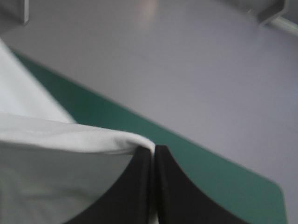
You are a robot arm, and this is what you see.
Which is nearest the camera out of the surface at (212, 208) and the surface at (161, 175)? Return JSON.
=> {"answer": "surface at (212, 208)"}
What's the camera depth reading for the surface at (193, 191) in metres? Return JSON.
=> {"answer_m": 0.077}
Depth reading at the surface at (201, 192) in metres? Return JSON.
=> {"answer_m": 0.077}
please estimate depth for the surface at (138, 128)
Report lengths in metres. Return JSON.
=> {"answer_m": 0.747}
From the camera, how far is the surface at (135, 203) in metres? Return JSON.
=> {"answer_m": 0.069}
